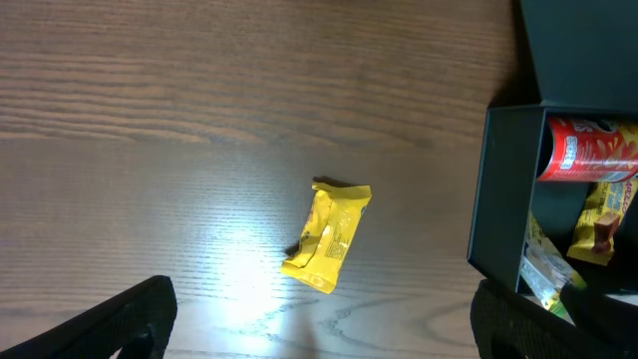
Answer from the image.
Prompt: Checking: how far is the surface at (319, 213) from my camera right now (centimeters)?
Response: Approximately 34.0 cm.

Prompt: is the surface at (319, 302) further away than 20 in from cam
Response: no

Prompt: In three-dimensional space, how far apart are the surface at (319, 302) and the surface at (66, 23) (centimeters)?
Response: approx 38.6 cm

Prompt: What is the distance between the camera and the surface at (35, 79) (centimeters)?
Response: The camera is 31.0 cm from the surface at (35, 79).

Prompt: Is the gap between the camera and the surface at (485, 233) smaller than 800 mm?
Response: yes

